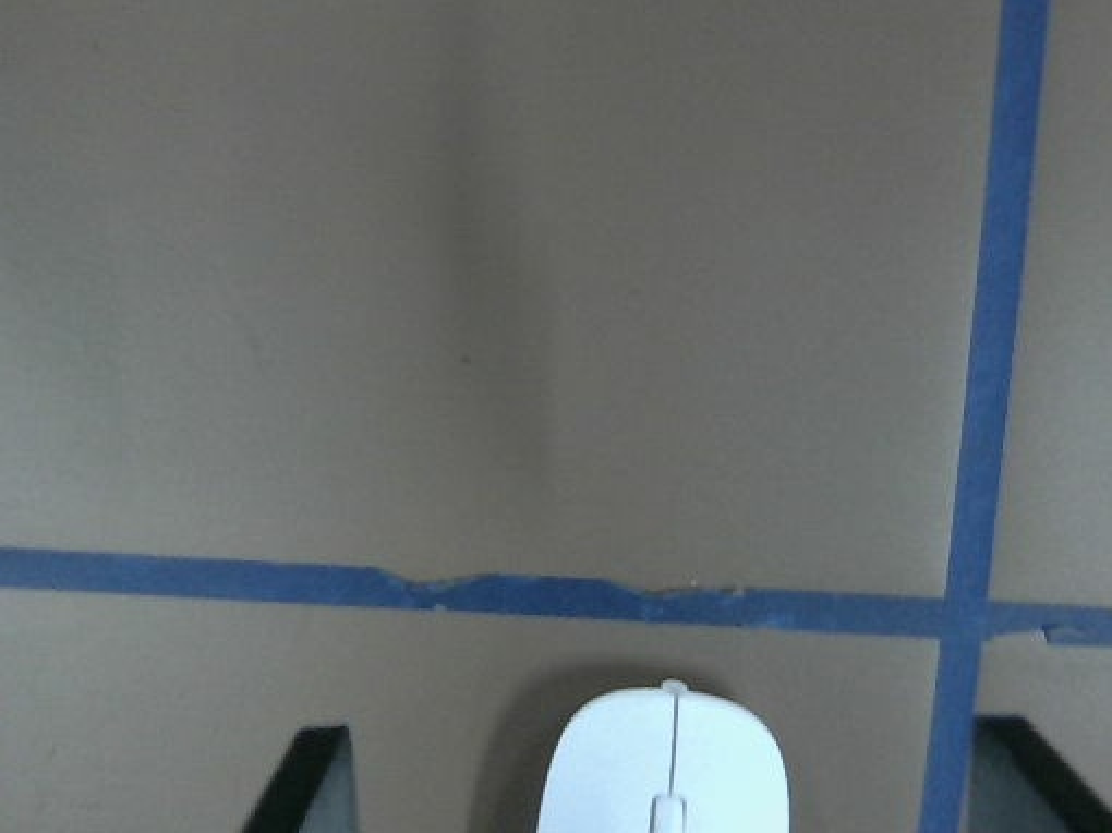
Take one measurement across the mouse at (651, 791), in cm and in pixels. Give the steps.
Real span ≈ 5.4 cm
Endpoints: (544, 791), (788, 791)
Apparent span = 788 − 544 = 244 px
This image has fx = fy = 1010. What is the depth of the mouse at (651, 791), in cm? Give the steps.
Depth = focal length × real span / apparent span = 1010 × 5.4 / 244 = 22.4 cm
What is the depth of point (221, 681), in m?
0.241
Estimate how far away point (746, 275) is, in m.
0.221
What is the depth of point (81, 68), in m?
0.215
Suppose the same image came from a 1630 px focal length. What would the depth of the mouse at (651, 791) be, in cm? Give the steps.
Depth = focal length × real span / apparent span = 1630 × 5.4 / 244 = 36.1 cm
